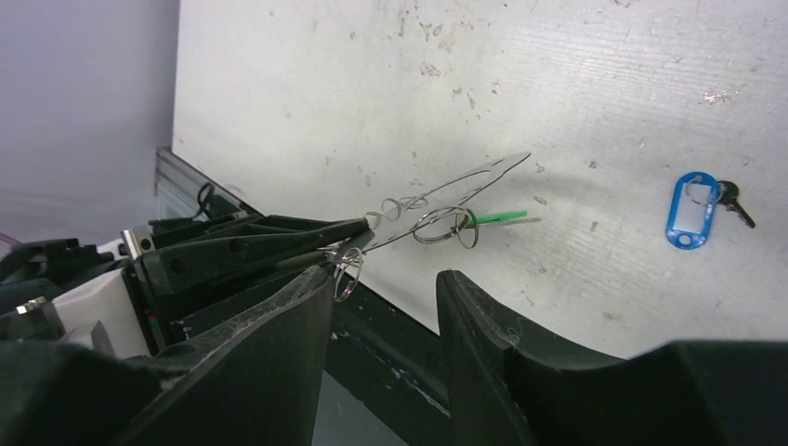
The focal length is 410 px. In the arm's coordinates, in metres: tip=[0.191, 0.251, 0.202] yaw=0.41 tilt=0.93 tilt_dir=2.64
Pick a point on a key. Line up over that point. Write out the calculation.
Key: at (728, 200)
Going straight down, the gripper lands at: (553, 208)
Error right in the image ≈ 0.101 m
Error up in the image ≈ 0.015 m
Image right, in the arm's axes = (cos(yaw), sin(yaw)) = (cos(0.41), sin(0.41)) = (0.917, 0.399)
Image up, in the arm's axes = (-sin(yaw), cos(yaw)) = (-0.399, 0.917)
Move = error right * image right + error up * image up = 0.101 * (0.917, 0.399) + 0.015 * (-0.399, 0.917) = (0.087, 0.054) m
Goal = tip + move = (0.191, 0.251) + (0.087, 0.054) = (0.278, 0.305) m
Length of the move = sqrt(0.087^2 + 0.054^2) = 0.102 m
Lined up before the move (within 0.02 m)? 0.102 >= 0.02, so no
